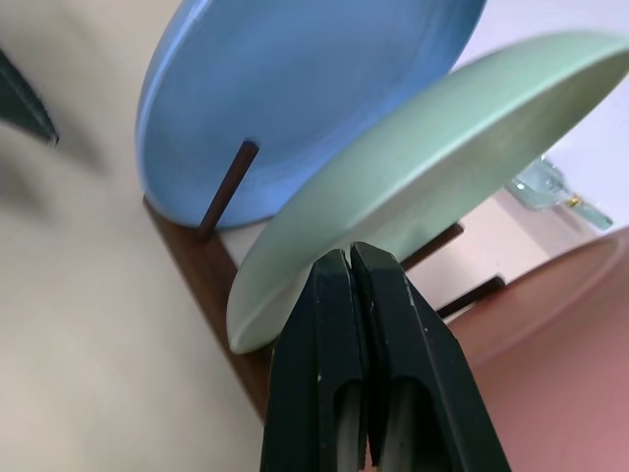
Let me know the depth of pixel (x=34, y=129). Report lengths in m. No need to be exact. 0.15 metres
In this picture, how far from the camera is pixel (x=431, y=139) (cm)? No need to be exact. 9 centimetres
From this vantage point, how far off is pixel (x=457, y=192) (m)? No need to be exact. 0.20 metres
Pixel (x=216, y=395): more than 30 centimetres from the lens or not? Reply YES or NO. NO
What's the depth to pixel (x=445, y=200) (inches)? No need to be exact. 8 inches
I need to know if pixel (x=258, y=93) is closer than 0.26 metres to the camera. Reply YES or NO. YES
